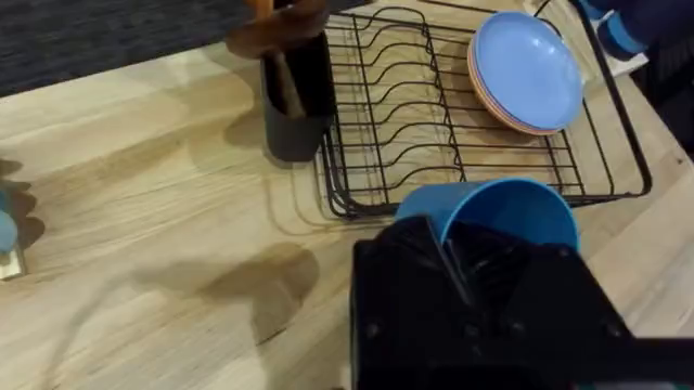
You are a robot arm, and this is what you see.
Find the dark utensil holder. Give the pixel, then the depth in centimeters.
(293, 135), 34.0 centimeters
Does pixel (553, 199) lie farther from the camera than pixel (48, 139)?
nope
